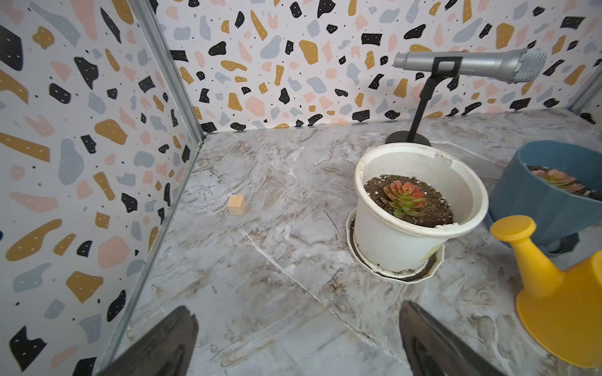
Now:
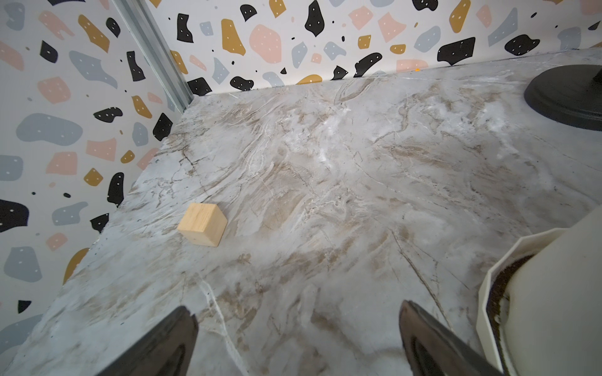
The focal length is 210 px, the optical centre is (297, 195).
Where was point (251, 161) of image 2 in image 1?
[253, 175]
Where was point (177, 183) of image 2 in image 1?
[212, 187]
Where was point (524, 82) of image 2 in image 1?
[386, 136]
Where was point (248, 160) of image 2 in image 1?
[251, 174]
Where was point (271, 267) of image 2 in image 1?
[271, 221]
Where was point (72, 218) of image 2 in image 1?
[151, 208]
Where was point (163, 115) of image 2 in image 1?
[186, 146]
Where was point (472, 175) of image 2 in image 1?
hidden
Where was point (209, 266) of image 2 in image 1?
[241, 223]
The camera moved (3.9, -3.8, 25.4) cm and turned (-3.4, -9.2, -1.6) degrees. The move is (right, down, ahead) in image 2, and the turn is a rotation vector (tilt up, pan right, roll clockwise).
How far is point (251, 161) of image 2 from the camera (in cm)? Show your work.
Same point in image 1: (253, 175)
Lens distortion: small
Corrected for the turn = (253, 175) rotated by (3.4, 9.2, 1.6) degrees = (288, 162)
Disparity in x = 288 - 251 = 37 px
Pixels from centre = 288 - 297 = -9 px
Depth = (focal length * move right - pixels from centre * move ahead) / disparity = (210 * 3.9 - (-9) * 25.4) / 37 = (819 - (-228.6)) / 37 = 1047.6 / 37 = 28.3 cm
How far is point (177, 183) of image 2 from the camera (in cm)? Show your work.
Same point in image 1: (212, 187)
Lens distortion: small
Corrected for the turn = (212, 187) rotated by (3.4, 9.2, 1.6) degrees = (249, 173)
Disparity in x = 249 - 177 = 72 px
Pixels from centre = 249 - 297 = -48 px
Depth = (focal length * move right - pixels from centre * move ahead) / disparity = (210 * 3.9 - (-48) * 25.4) / 72 = (819 - (-1219.2)) / 72 = 2038.2 / 72 = 28.3 cm
